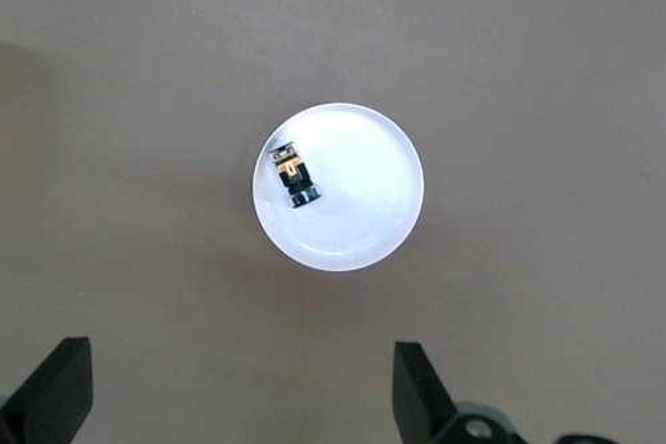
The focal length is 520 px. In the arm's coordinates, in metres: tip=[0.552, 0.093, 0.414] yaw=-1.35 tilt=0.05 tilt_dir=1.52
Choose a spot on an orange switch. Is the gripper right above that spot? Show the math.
Orange switch: pixel (297, 177)
Going straight down, the gripper lands at: (285, 186)
Error right in the picture ≈ 0.012 m
Error up in the picture ≈ 0.010 m
Picture right, in the arm's axes = (cos(yaw), sin(yaw)) = (cos(-1.35), sin(-1.35)) = (0.219, -0.976)
Picture up, in the arm's axes = (-sin(yaw), cos(yaw)) = (0.976, 0.219)
Move = error right * picture right + error up * picture up = 0.012 * (0.219, -0.976) + 0.010 * (0.976, 0.219) = (0.012, -0.010) m
New position = tip + move = (0.552, 0.093) + (0.012, -0.010) = (0.564, 0.083) m
Distance to move = sqrt(0.012^2 + (-0.010)^2) = 0.016 m
Lined up (within 0.02 m)? 0.016 < 0.02, so yes
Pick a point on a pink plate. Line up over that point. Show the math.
Pink plate: pixel (376, 217)
Going straight down, the gripper lands at: (285, 186)
Error right in the picture ≈ 0.101 m
Error up in the picture ≈ -0.040 m
Picture right, in the arm's axes = (cos(yaw), sin(yaw)) = (cos(-1.35), sin(-1.35)) = (0.219, -0.976)
Picture up, in the arm's axes = (-sin(yaw), cos(yaw)) = (0.976, 0.219)
Move = error right * picture right + error up * picture up = 0.101 * (0.219, -0.976) + (-0.040) * (0.976, 0.219) = (-0.017, -0.107) m
New position = tip + move = (0.552, 0.093) + (-0.017, -0.107) = (0.535, -0.014) m
Distance to move = sqrt((-0.017)^2 + (-0.107)^2) = 0.108 m
Lined up to begin with (within 0.02 m)? 0.108 >= 0.02, so no
